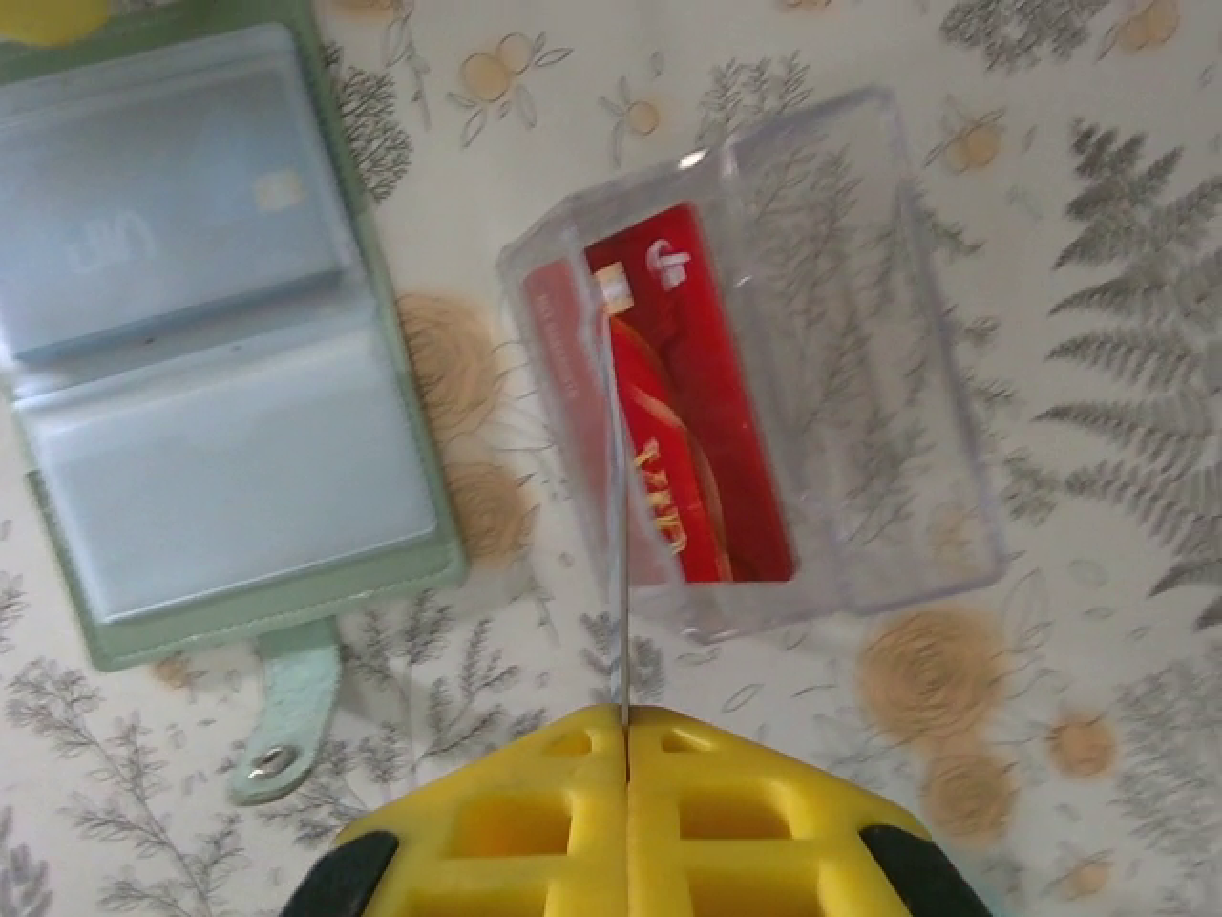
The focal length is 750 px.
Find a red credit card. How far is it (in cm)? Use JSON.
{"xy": [676, 363], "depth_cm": 16.7}
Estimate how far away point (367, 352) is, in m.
0.196
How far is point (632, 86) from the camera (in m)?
0.197
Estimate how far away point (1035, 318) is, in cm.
21.2
